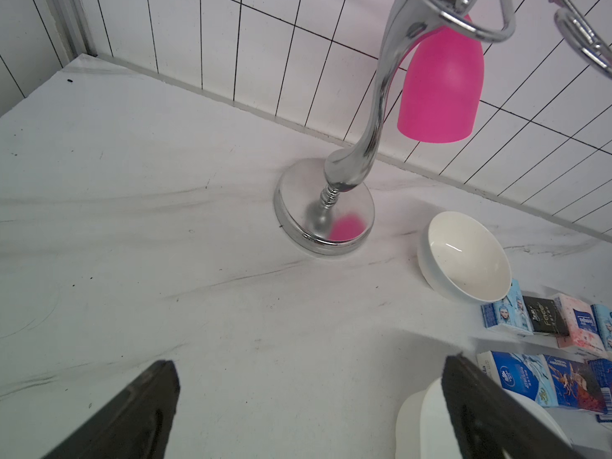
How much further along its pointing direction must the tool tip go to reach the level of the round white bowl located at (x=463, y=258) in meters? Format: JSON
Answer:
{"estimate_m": 0.265}
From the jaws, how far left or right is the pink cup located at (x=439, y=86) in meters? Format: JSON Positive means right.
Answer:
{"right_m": 0.134}
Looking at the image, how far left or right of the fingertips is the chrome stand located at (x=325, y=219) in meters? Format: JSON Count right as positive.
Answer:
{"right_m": 0.035}
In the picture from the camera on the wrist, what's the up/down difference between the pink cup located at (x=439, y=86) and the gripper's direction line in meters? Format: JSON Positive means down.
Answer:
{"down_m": -0.067}
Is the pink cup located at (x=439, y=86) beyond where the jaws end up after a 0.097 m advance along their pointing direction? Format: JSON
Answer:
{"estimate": true}
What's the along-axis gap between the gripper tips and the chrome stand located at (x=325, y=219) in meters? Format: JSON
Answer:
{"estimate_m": 0.265}
